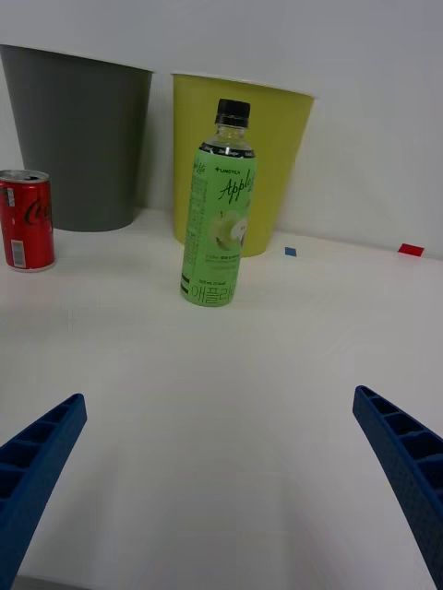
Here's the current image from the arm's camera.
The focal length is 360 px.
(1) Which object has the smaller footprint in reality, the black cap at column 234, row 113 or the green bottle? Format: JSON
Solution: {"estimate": "black cap"}
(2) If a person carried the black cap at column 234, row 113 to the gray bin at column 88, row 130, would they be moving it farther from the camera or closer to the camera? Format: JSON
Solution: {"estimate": "farther"}
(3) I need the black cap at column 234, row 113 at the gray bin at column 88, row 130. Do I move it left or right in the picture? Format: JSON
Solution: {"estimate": "left"}
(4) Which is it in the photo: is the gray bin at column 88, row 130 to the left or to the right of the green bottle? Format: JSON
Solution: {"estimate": "left"}
